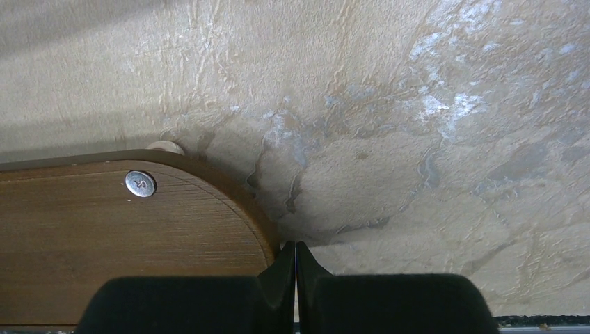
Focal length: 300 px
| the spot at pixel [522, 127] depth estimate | 4.5 in |
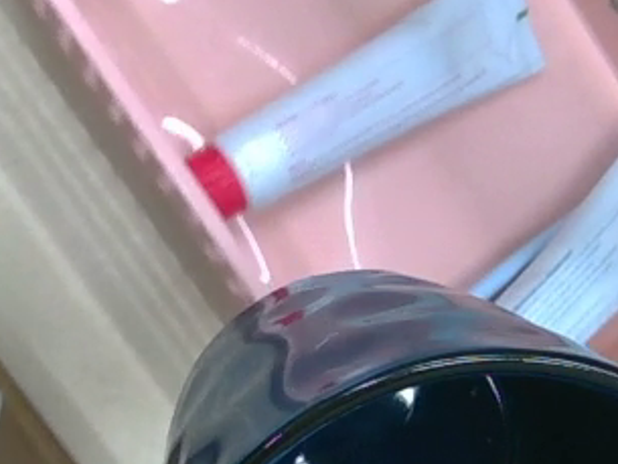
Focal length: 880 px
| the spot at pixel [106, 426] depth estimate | 12.7 in |
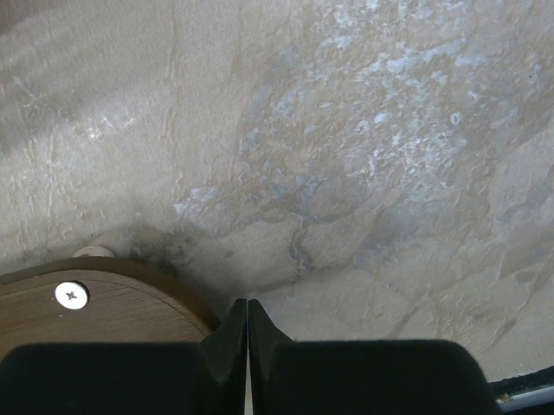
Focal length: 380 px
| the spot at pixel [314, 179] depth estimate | 5.7 in |
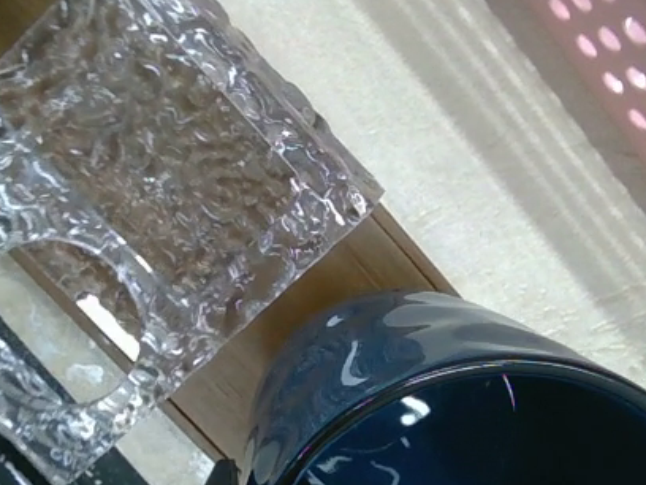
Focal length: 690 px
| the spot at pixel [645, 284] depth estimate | 10.4 in |
